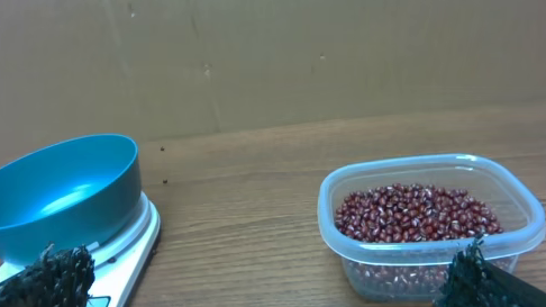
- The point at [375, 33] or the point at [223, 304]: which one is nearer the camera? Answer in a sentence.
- The point at [223, 304] sits closer.
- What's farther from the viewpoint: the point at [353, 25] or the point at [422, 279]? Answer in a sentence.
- The more distant is the point at [353, 25].
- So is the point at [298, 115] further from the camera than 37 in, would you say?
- No.
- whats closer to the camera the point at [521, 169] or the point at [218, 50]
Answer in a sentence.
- It looks like the point at [521, 169] is nearer.
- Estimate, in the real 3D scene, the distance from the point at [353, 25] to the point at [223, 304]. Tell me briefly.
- Close to 17.0 in.
